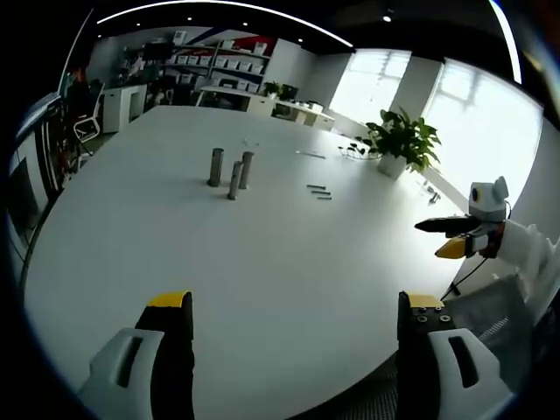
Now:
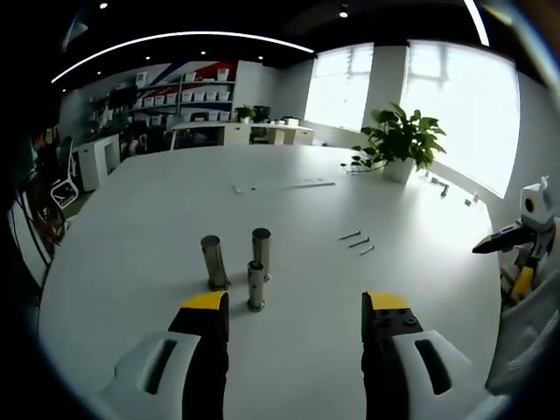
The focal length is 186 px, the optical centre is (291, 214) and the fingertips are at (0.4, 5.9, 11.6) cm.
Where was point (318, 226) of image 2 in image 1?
[296, 176]
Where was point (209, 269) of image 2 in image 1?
[211, 168]
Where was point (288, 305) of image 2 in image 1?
[251, 203]
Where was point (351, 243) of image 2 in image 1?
[314, 190]
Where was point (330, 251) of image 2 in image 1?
[296, 189]
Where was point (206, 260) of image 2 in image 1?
[212, 162]
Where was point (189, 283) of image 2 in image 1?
[192, 180]
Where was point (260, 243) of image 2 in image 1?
[246, 158]
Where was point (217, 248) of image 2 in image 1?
[221, 155]
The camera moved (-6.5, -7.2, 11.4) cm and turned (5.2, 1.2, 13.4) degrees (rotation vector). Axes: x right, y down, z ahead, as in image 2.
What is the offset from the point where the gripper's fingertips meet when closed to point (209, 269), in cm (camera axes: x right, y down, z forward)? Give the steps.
Match in image 1: (211, 168)
Lens distortion: too large to triangulate
Depth by eye: about 16.7 cm
Right of the camera: about -8.2 cm
Down from the camera: about 5.5 cm
Offset = (right, down, depth) - fingertips = (-8.2, 5.5, 16.7) - (0.4, 5.9, 11.6) = (-8.6, -0.4, 5.1) cm
Between the fingers? no
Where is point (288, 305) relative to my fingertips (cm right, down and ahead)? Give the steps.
Match in image 1: (251, 203)
Lens distortion: too large to triangulate
Depth by eye: about 18.1 cm
Right of the camera: about -0.3 cm
Down from the camera: about 9.8 cm
Offset = (right, down, depth) - fingertips = (-0.3, 9.8, 18.1) - (0.4, 5.9, 11.6) = (-0.7, 3.9, 6.5) cm
Between the fingers? no
